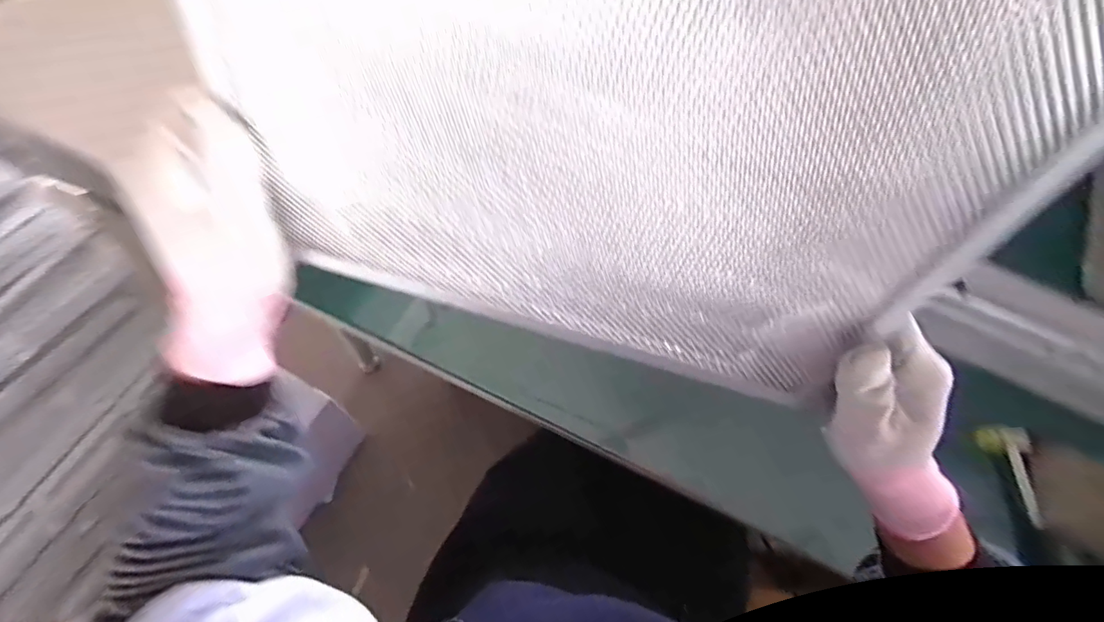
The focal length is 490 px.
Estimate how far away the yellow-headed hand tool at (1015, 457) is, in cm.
55.0
